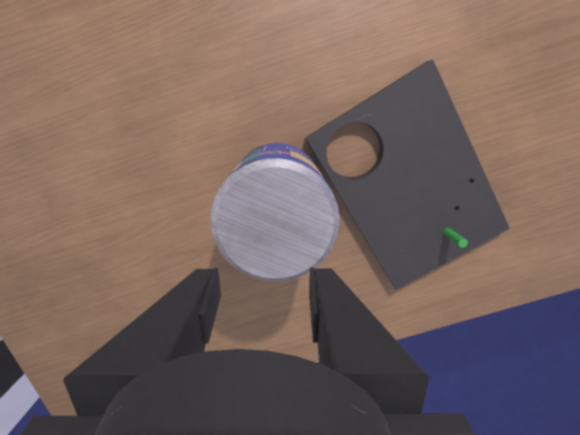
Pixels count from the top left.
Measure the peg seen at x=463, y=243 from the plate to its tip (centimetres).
2.8

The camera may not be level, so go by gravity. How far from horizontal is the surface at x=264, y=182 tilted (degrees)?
0

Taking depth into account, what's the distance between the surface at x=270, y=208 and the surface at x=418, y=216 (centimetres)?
15.9

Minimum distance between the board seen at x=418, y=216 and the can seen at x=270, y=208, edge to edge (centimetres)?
0.4

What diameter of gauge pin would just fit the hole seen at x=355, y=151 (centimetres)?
4.6

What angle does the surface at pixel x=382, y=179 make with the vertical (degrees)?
90

